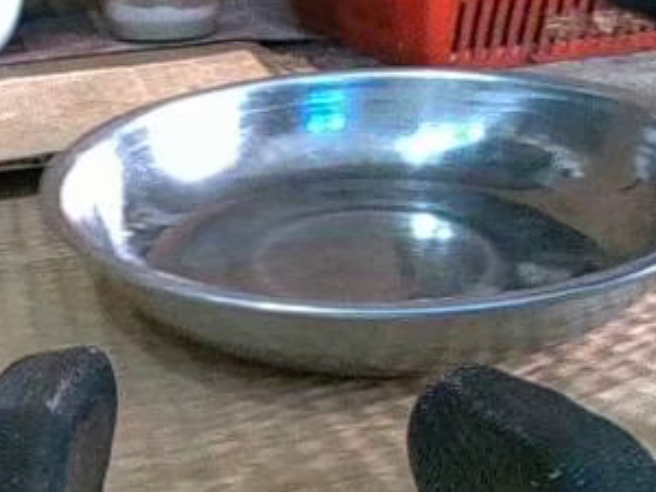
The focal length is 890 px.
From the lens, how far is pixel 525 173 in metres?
0.265

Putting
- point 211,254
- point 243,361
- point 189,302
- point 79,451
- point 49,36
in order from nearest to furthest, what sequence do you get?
point 79,451 < point 189,302 < point 243,361 < point 211,254 < point 49,36

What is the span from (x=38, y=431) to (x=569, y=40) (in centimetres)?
45.1

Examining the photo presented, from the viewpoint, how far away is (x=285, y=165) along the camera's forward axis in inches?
10.89

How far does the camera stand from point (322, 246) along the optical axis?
0.243m

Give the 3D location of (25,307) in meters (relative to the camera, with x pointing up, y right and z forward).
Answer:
(-0.015, -0.074, 0.210)

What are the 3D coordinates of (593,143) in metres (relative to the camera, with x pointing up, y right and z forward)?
(0.027, 0.070, 0.252)

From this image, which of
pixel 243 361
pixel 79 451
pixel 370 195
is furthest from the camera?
pixel 370 195

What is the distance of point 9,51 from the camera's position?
1.660ft

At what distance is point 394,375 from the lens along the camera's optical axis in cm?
18.0

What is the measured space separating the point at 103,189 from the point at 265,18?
1.231 ft

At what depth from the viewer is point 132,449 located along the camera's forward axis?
0.159 metres

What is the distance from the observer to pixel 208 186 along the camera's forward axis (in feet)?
0.863

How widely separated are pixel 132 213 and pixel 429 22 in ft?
0.815

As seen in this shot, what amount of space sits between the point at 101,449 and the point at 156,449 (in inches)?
2.44

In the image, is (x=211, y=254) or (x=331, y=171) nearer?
(x=211, y=254)

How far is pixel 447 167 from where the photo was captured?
277mm

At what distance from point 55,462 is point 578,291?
0.110 m

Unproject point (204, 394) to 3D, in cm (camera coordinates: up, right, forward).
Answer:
(-3.0, -2.5, 17.7)

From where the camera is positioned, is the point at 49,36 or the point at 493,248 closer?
the point at 493,248

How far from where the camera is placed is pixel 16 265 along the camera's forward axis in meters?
0.232

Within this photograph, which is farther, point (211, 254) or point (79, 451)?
point (211, 254)
